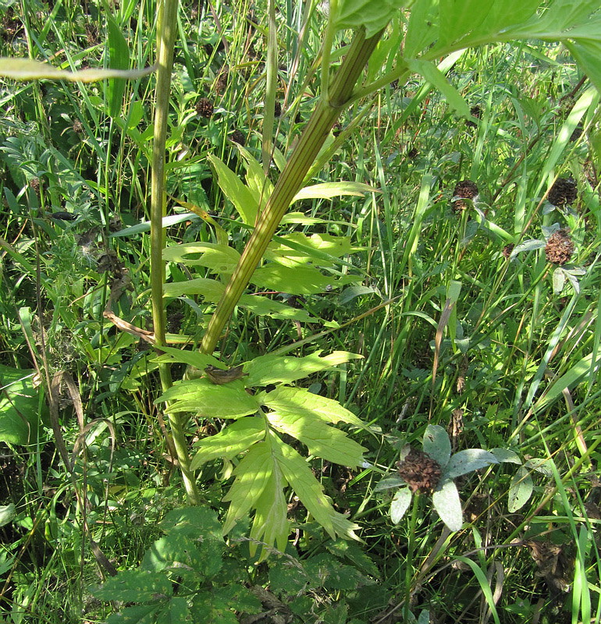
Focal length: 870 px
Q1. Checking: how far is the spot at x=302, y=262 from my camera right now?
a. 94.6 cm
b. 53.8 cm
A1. b

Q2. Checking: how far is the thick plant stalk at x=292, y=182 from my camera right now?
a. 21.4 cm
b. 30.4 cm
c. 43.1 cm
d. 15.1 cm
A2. c

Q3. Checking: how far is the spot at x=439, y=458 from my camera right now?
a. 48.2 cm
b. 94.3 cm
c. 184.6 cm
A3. a

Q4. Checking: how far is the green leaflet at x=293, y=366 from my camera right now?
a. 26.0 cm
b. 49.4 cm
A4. b

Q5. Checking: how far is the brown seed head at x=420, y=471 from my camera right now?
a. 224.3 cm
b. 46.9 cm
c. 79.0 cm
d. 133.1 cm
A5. b

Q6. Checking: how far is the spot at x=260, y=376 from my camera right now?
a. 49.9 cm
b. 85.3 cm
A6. a

